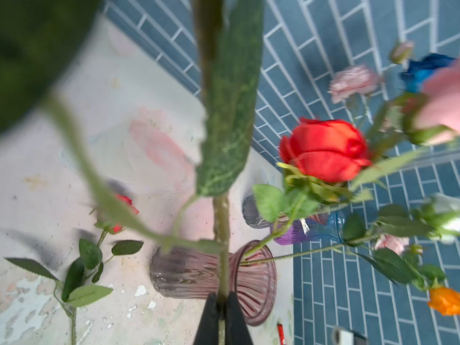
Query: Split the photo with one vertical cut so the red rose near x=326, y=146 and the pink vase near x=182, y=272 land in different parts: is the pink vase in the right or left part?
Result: left
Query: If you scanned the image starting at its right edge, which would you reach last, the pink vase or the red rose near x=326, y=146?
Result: the pink vase
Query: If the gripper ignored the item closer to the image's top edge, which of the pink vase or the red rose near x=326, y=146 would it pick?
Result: the pink vase
